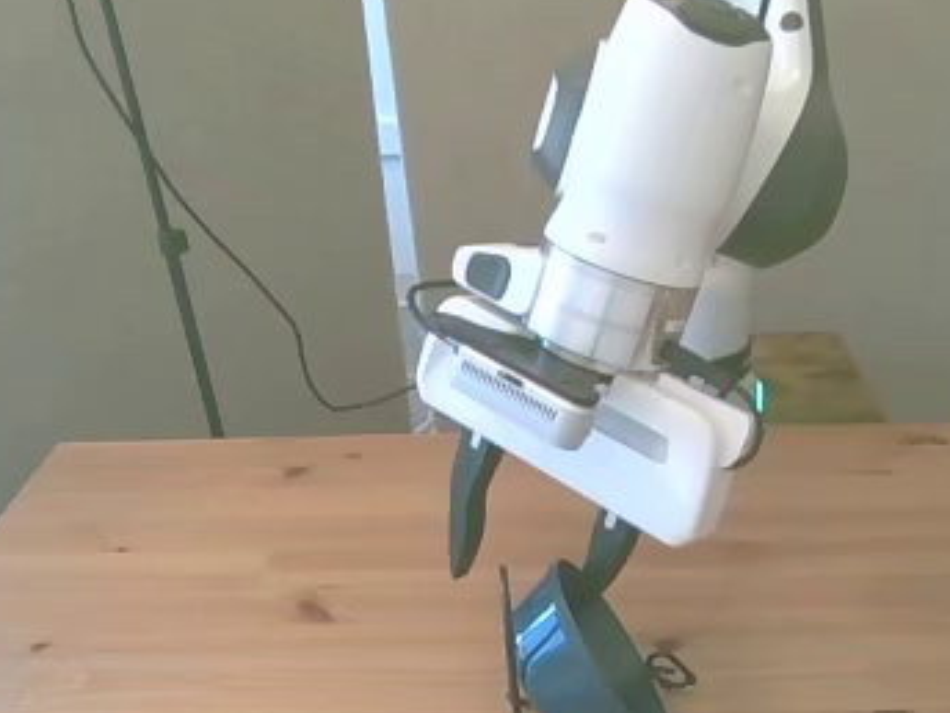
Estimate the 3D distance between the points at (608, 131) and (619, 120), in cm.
0.8
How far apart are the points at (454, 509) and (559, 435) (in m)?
0.099
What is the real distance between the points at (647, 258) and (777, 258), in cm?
13.0
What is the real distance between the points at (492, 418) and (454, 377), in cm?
3.6
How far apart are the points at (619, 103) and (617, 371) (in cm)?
13.3
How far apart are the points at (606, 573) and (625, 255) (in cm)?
18.3
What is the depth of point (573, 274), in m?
0.543
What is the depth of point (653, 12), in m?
0.503
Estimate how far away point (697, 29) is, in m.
0.496
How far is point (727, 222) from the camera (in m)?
0.614
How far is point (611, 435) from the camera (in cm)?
58.0
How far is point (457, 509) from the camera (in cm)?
66.2
